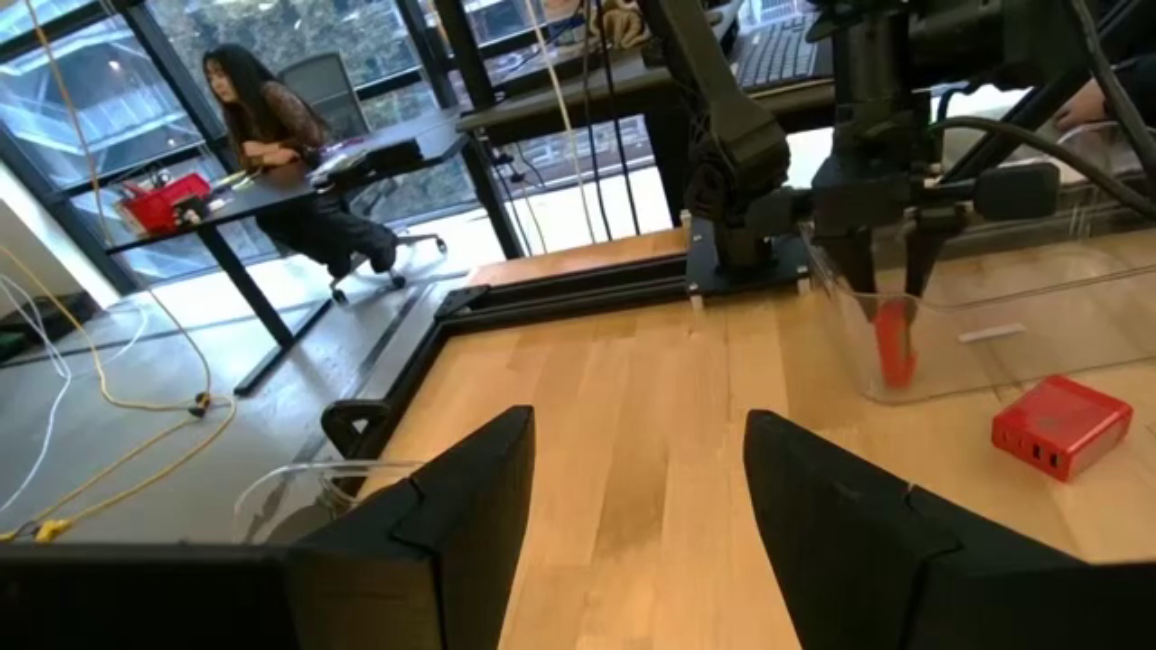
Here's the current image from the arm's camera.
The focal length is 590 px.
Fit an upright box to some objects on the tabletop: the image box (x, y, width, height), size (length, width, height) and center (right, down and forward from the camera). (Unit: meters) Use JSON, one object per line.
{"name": "red charger box", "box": [992, 376, 141, 106], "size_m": [0.060, 0.046, 0.029], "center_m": [0.299, 0.068, 0.355]}

